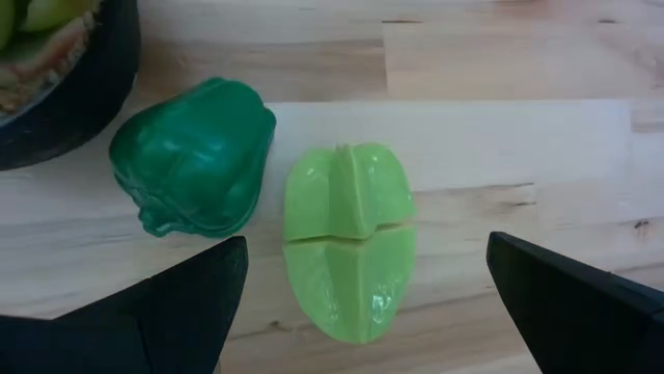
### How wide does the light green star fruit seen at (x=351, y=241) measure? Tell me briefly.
Best guess: 1.9 in.

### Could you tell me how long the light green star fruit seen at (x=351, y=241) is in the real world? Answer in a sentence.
I'd say 2.9 in.

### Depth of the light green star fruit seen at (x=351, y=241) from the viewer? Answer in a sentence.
I'd say 4.6 in.

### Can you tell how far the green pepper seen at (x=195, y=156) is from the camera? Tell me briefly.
About 4.0 in.

